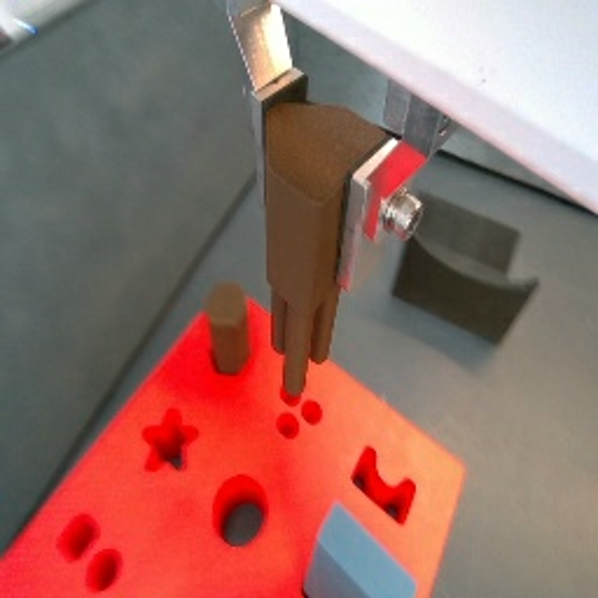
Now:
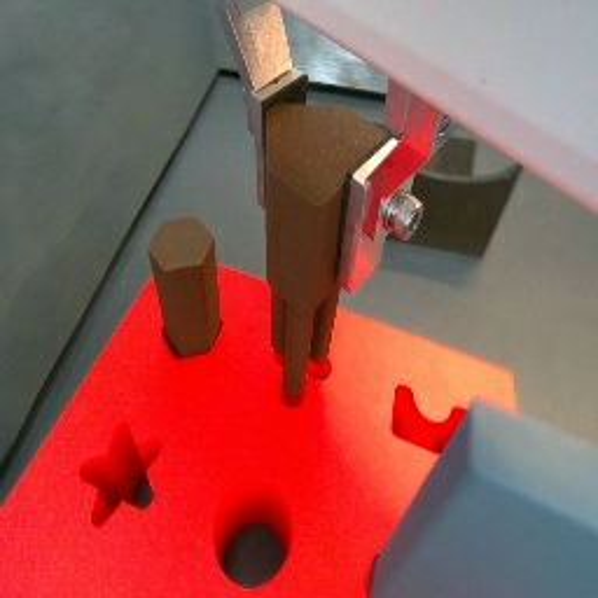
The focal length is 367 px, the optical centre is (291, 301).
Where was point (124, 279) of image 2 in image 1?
[195, 284]
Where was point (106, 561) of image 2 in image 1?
[151, 495]
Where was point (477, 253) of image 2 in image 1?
[493, 340]
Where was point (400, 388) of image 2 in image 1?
[370, 448]
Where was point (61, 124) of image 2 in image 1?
[166, 158]
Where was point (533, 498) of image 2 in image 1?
[344, 568]
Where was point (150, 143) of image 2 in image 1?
[231, 171]
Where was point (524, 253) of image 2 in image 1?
[541, 352]
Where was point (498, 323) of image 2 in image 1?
[491, 412]
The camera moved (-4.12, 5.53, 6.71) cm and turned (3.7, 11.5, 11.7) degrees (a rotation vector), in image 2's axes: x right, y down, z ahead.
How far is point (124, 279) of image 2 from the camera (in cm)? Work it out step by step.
Match in image 1: (195, 284)
Lens distortion: small
Without the rotation = (195, 284) rotated by (-3.7, -11.5, -11.7) degrees = (112, 337)
Disparity in y = 337 - 279 = 58 px
Pixels from centre = 337 - 301 = 36 px
Depth = (focal length · move down - pixels from centre · move ahead) / disparity = (367 · 5.53 - 36 · 6.71) / 58 = (2029.51 - 241.56) / 58 = 1787.95 / 58 = 30.8 cm
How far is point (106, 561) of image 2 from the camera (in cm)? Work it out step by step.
Match in image 1: (151, 495)
Lens distortion: small, but non-square pixels can throw off triangulation
Depth ≈ 15.4 cm
